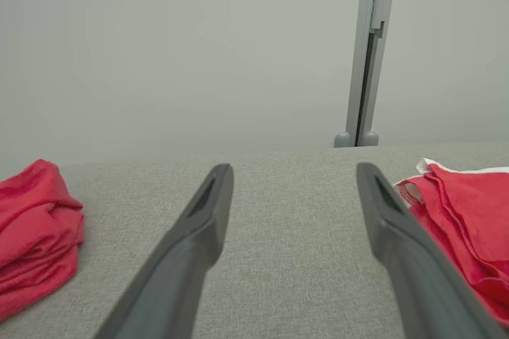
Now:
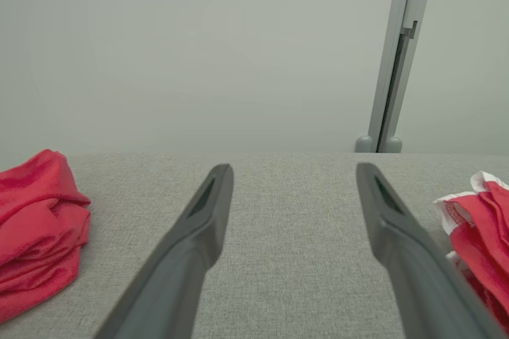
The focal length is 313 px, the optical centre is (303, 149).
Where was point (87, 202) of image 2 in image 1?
[79, 207]
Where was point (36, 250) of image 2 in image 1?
[38, 249]
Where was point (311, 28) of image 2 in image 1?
[285, 32]
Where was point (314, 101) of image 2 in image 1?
[293, 102]
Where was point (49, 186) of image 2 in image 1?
[44, 193]
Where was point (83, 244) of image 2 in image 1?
[79, 243]
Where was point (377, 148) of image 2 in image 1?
[355, 143]
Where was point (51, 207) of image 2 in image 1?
[49, 211]
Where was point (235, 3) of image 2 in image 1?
[210, 12]
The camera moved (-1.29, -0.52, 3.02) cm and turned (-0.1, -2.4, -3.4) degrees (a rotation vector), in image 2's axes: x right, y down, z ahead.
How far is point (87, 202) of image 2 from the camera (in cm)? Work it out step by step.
In image 1: (79, 207)
Lens distortion: small
With the camera's turn undone = (79, 207) rotated by (0.1, 2.4, 3.4) degrees = (95, 192)
Shift in y = 192 - 202 = -10 px
Pixels from centre = 192 - 149 = 43 px
Depth = (focal length × move down - pixels from centre × move ahead) / shift = (313 × (-0.52) - 43 × 3.02) / (-10) = (-162.76 - 129.86) / (-10) = -292.62 / (-10) = 29.3 cm
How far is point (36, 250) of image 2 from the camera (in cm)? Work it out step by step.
In image 1: (38, 249)
Lens distortion: too large to triangulate
Depth by eye ≈ 19.7 cm
